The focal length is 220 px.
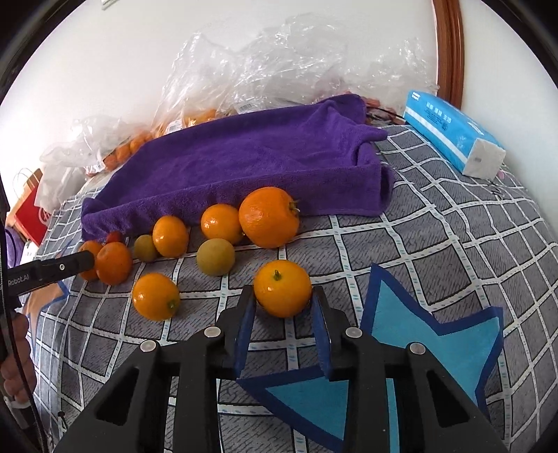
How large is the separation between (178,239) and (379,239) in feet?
0.505

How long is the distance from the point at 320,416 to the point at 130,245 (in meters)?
0.219

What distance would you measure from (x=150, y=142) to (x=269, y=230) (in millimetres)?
321

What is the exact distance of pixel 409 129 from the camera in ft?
0.804

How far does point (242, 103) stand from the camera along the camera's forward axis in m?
0.317

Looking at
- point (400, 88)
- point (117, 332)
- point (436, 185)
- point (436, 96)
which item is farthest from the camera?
point (436, 96)

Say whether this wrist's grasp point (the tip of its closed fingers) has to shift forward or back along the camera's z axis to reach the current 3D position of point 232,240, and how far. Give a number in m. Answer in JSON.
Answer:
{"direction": "forward", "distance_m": 0.025}

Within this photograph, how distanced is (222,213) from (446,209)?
7.43 inches

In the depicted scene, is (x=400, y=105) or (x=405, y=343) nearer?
(x=405, y=343)

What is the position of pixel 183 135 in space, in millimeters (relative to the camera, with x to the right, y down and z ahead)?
(-167, -170, 302)

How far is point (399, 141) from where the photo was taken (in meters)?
0.239

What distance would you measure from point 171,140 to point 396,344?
39.5 centimetres

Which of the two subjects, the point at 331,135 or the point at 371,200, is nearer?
the point at 371,200

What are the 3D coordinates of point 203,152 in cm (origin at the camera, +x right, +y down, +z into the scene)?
(-11.8, -12.6, 28.8)

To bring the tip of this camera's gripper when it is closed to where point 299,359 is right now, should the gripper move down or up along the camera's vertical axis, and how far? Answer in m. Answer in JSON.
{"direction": "down", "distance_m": 0.029}

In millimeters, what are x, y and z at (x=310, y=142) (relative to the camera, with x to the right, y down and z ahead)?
(35, -122, 255)

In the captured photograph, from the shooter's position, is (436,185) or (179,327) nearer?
(179,327)

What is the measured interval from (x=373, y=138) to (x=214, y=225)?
0.545 ft

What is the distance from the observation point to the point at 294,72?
0.270 m

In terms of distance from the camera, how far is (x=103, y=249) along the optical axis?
5.67 inches

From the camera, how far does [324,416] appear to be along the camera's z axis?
75mm

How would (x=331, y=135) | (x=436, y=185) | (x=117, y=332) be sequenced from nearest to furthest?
1. (x=117, y=332)
2. (x=436, y=185)
3. (x=331, y=135)

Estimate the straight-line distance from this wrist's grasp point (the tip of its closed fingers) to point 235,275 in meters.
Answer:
0.039

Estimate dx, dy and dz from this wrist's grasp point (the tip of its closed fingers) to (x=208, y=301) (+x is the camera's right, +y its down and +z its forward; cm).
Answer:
(-5.1, 0.7, 0.4)

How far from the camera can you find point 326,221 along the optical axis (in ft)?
0.541

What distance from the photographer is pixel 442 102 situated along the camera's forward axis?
7.68 inches

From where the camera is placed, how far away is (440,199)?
157 millimetres
